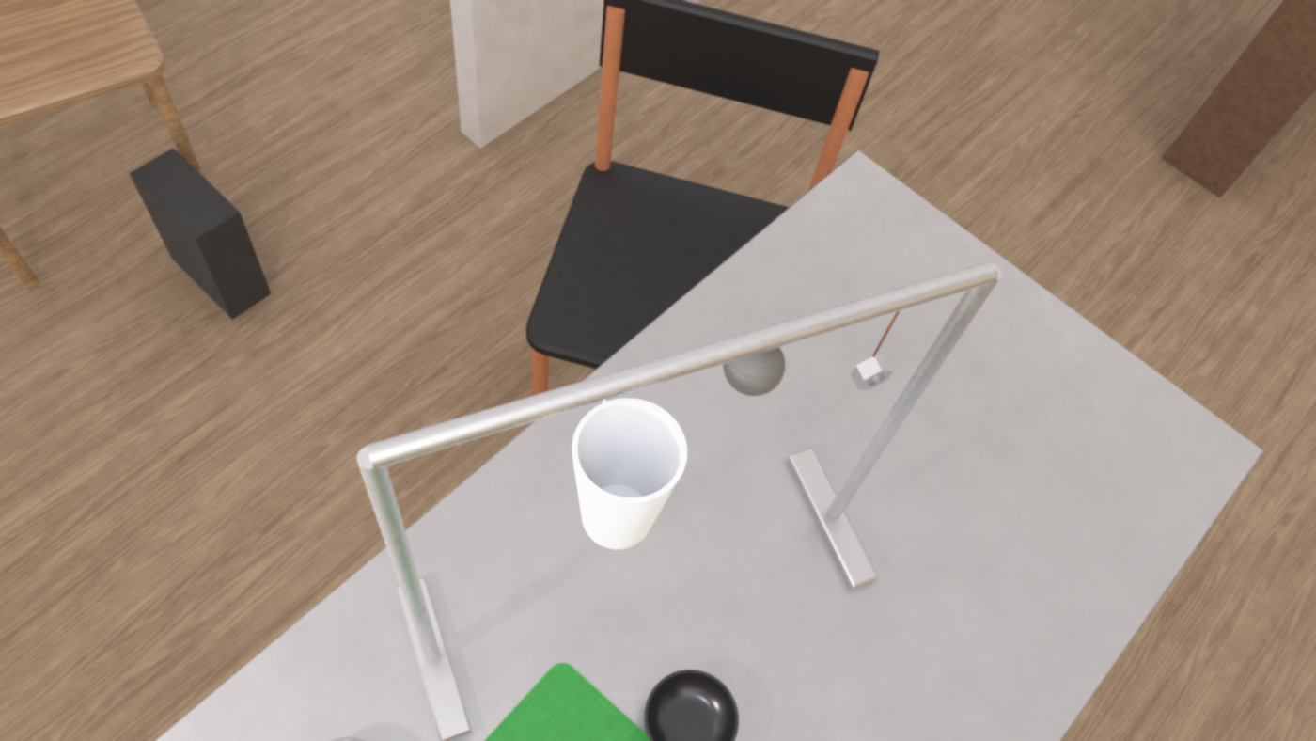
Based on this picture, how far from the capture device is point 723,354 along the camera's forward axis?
2.227 ft

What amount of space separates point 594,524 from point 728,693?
378 mm

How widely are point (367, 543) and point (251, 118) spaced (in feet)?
3.63

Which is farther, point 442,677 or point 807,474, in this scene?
point 807,474

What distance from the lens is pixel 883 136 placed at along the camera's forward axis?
264.0cm

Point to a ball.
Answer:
(756, 372)

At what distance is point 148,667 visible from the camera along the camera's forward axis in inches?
72.19

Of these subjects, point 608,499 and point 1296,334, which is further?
point 1296,334

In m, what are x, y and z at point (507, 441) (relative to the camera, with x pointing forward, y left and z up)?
(2.118, 0.304, -0.143)

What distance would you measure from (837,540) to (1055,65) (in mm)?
2173

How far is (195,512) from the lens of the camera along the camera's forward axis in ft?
6.49

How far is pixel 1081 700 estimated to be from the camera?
107.4cm

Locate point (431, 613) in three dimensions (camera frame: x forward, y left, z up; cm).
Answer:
(103.7, 22.3, -23.9)

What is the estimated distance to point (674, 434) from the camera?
0.69 m

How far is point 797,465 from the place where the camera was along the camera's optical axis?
1.16 m

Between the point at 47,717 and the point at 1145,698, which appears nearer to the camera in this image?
the point at 47,717

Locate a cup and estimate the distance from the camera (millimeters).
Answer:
(627, 467), 753 millimeters

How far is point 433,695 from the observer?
3.276 ft

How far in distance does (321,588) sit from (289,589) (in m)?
0.06
